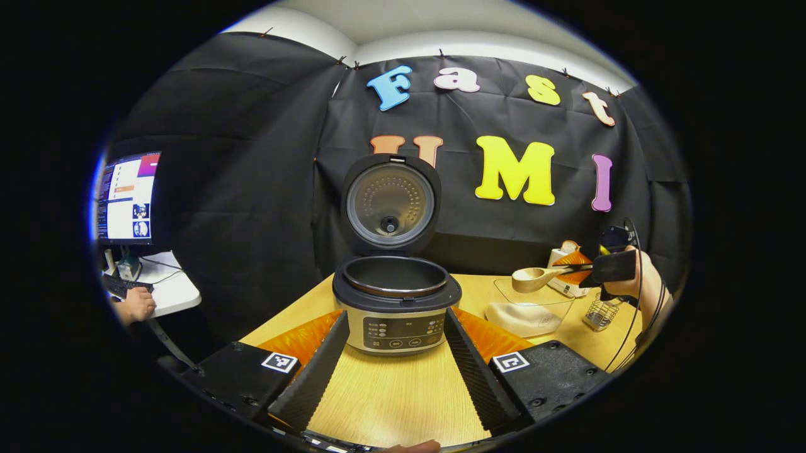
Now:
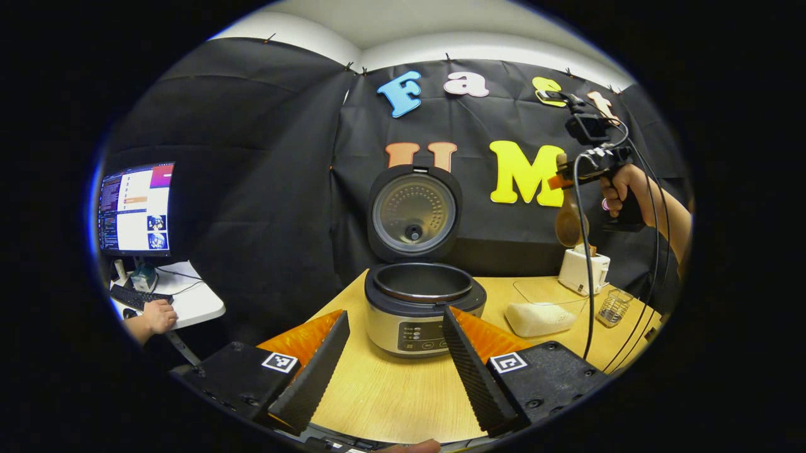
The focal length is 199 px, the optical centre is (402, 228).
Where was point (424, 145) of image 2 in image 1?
[409, 138]
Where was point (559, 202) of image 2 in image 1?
[546, 200]
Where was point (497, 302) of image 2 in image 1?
[477, 300]
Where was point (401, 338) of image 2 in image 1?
[366, 335]
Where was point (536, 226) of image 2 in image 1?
[521, 223]
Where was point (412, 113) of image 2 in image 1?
[400, 107]
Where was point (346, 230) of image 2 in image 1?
[327, 223]
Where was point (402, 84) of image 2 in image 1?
[392, 78]
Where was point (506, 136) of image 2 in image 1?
[494, 131]
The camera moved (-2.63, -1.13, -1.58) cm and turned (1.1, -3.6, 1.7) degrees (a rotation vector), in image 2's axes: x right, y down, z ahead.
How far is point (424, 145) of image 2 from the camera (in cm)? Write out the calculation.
In image 1: (409, 138)
Lens distortion: too large to triangulate
Estimated depth ~ 76.5 cm
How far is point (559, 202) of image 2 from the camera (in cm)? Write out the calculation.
In image 1: (546, 200)
Lens distortion: too large to triangulate
Estimated depth ~ 58.4 cm
